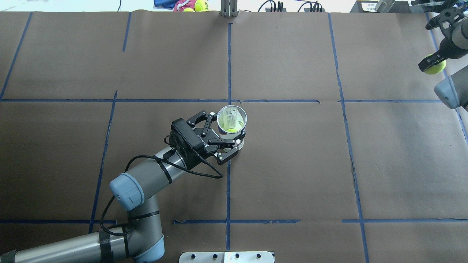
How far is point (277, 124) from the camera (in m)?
0.865
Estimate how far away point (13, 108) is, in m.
0.874
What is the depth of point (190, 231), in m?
0.746
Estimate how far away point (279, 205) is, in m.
0.773
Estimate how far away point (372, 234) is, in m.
0.748
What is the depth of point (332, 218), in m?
0.763
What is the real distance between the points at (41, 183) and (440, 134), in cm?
129.9
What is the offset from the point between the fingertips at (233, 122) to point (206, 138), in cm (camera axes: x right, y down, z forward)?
-6.8, 4.1, -5.0
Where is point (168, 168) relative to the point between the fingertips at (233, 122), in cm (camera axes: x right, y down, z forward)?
-14.0, 10.4, -12.4
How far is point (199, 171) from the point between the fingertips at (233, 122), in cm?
23.4
